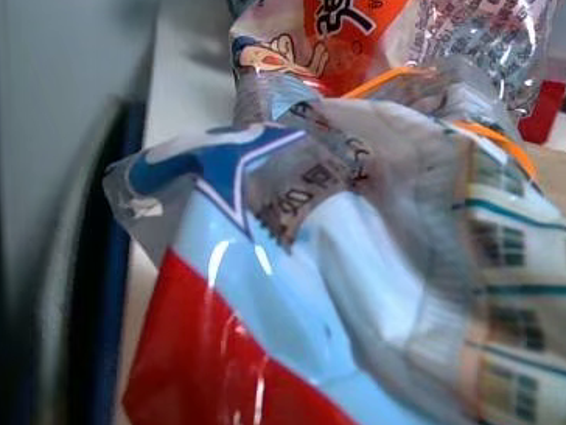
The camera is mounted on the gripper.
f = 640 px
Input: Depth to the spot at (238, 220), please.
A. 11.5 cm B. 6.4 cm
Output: B.
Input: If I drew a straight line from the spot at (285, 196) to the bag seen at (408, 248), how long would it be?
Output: 1.4 cm.
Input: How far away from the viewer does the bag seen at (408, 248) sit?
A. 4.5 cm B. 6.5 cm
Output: B.
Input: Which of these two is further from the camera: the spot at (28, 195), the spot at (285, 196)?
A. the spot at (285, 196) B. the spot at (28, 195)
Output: B.
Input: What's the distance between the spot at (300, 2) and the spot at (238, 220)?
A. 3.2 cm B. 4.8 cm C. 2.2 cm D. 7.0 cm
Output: D.
